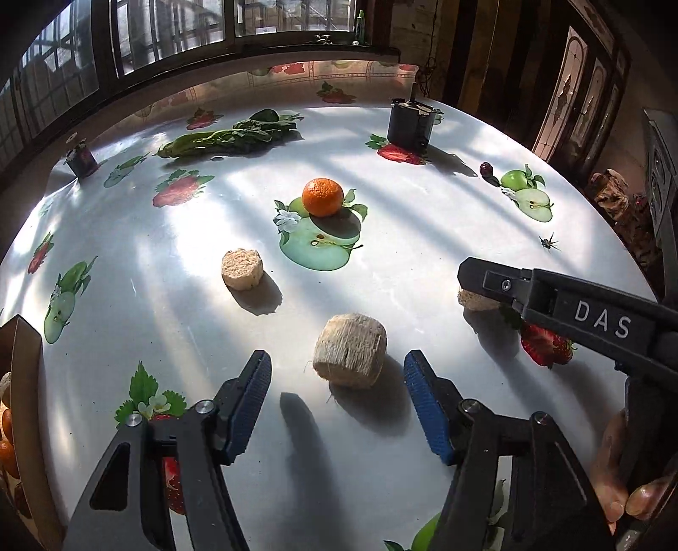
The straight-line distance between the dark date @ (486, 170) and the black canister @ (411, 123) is 10.9 cm.
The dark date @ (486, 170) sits 26.1 cm from the camera.
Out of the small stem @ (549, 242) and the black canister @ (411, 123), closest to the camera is the small stem.
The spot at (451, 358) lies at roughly 13.9 cm from the camera.
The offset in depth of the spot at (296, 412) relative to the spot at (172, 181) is -12.2 cm.
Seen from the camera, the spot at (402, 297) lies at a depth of 16.3 cm.
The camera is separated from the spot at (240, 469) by 9.9 cm.
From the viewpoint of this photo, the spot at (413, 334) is 14.8 cm away.
